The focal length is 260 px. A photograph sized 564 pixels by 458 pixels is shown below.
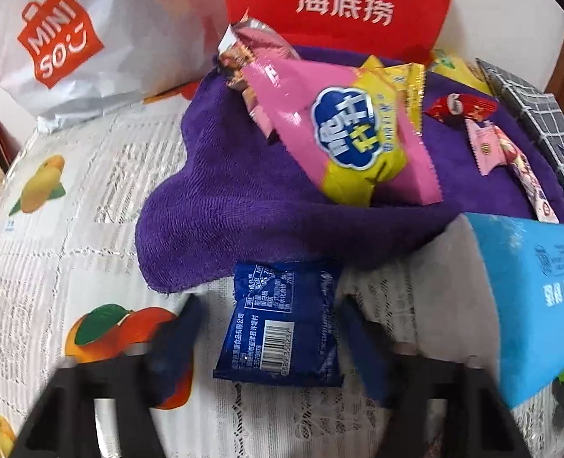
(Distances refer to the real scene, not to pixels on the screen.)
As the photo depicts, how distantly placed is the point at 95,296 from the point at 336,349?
0.433 ft

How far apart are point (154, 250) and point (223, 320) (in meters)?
0.047

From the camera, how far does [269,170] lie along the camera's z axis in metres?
0.144

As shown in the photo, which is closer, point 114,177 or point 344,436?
point 344,436

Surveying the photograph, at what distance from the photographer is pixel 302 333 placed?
0.109 metres

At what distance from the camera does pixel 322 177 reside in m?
0.128

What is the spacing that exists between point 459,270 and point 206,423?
130mm

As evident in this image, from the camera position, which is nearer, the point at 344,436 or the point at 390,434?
the point at 390,434

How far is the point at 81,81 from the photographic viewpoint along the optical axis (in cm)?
15.7

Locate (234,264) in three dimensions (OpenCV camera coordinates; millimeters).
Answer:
(-23, 17, 120)

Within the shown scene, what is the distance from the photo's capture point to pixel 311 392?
3.94 inches

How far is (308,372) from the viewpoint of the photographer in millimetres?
100

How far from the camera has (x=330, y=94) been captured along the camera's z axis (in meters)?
0.100

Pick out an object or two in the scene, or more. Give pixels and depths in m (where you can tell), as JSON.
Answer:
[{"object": "purple towel", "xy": [229, 189], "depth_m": 0.111}, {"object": "flat blue snack packet", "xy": [282, 325], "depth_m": 0.110}, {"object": "red candy", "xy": [461, 104], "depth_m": 0.165}, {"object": "white MINISO bag", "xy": [67, 39]}]

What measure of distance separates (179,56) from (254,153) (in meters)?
0.156

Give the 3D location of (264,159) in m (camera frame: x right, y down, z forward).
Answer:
(-0.010, -0.042, 0.151)

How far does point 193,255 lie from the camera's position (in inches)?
4.42

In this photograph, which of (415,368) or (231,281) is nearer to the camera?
(415,368)
